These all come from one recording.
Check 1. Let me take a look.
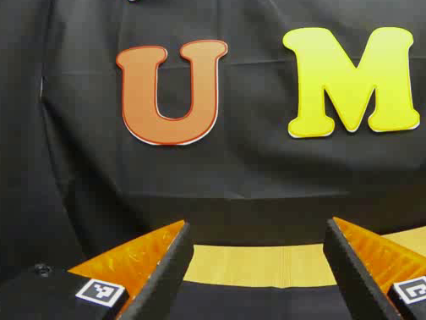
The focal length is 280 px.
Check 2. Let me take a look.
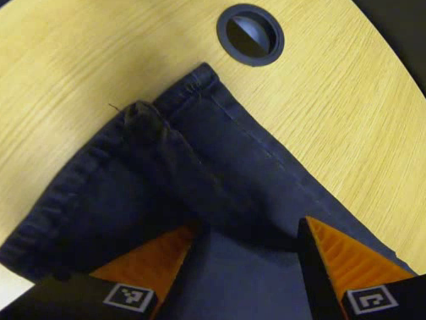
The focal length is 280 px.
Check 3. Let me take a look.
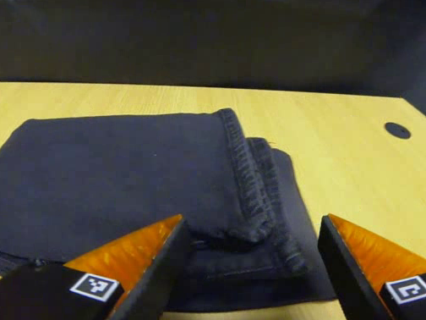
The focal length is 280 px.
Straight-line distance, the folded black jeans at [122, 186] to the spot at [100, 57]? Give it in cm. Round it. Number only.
28
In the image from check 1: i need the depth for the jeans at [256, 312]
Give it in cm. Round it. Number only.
41
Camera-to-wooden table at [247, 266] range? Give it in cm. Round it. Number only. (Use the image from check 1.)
58
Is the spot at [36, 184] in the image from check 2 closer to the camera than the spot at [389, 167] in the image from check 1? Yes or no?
yes
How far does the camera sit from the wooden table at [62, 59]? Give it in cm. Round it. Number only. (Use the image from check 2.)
14
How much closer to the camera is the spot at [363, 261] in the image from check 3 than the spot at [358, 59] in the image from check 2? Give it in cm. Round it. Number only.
12
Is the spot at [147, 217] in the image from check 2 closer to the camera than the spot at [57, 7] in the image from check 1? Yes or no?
yes
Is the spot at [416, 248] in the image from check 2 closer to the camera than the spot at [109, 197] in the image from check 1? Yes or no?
yes
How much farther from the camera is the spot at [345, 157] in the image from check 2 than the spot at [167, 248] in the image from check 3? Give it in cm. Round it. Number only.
8
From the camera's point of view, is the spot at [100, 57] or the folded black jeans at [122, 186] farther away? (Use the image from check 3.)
spot at [100, 57]
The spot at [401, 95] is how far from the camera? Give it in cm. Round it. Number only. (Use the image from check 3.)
47
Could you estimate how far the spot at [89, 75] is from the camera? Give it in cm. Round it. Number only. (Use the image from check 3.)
41
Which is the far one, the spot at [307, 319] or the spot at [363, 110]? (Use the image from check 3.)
spot at [363, 110]
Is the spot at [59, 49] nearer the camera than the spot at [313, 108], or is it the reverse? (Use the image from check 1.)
spot at [313, 108]
